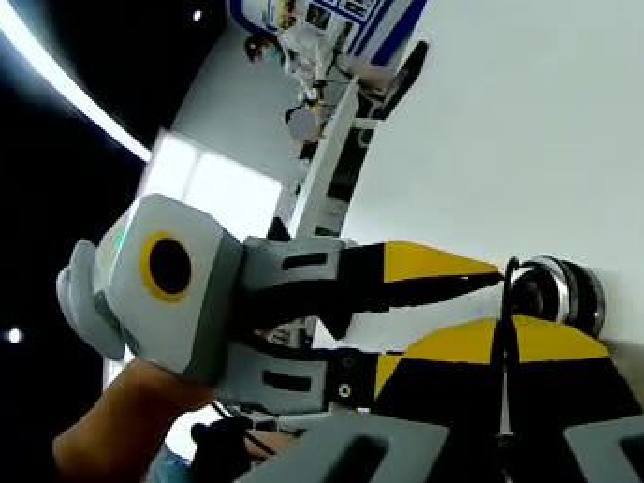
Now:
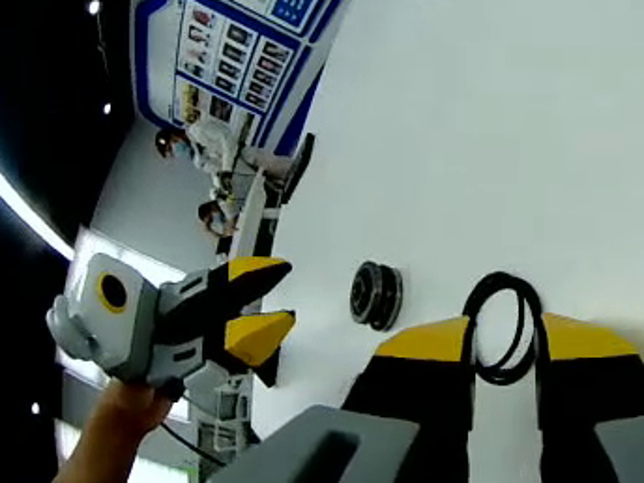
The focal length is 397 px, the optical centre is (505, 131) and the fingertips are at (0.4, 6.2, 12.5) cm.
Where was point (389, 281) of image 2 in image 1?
[583, 283]
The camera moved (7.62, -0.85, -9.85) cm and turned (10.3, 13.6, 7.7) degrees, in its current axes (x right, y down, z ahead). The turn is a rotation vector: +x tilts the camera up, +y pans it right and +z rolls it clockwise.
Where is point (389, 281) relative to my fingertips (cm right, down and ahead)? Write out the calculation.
Match in image 1: (583, 283)
Lens distortion: too large to triangulate
Depth by eye ≈ 21.8 cm
Right of the camera ≈ -6.9 cm
Down from the camera ≈ 9.0 cm
Offset = (right, down, depth) − fingertips = (-6.9, 9.0, 21.8) − (0.4, 6.2, 12.5) = (-7.3, 2.8, 9.3) cm
Between the fingers? no
